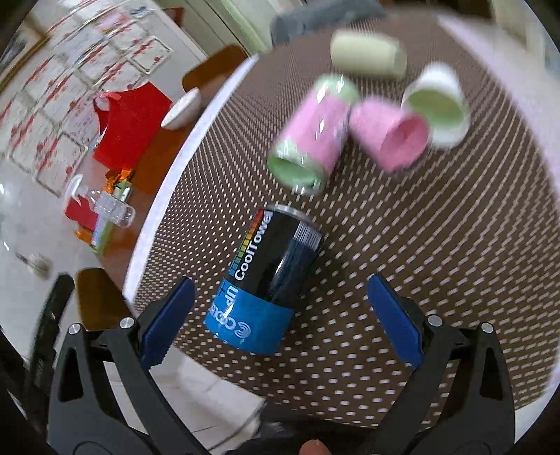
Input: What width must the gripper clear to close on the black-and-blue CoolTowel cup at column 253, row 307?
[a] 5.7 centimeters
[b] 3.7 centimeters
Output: a
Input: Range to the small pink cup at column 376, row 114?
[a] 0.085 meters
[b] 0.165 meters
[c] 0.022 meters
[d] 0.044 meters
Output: b
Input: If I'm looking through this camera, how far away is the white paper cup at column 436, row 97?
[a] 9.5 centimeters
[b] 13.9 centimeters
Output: b
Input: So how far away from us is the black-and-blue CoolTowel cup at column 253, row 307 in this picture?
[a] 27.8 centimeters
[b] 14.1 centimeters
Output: b
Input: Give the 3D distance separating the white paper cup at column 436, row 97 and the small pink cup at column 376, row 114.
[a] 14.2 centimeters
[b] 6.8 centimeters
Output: b
